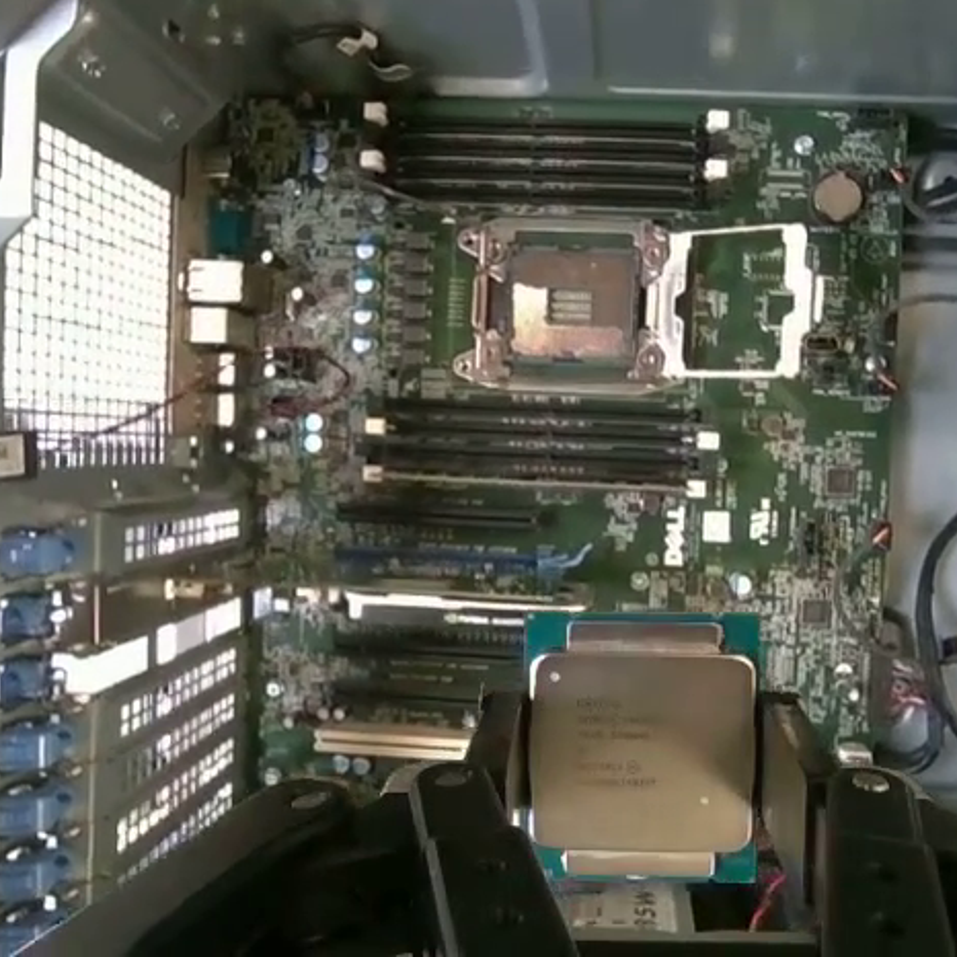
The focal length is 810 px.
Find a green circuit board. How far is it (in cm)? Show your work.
Location: (588, 475)
Edge pixels: (257, 437), (888, 437)
Span in the image = 888 - 257 = 631 px
True span: about 27.9 cm
Distance = focal length * true span / span in the image = 810 * 27.9 / 631 = 35.8 cm
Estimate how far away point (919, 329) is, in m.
0.370
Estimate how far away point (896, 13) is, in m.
0.286
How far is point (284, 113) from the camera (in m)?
0.364
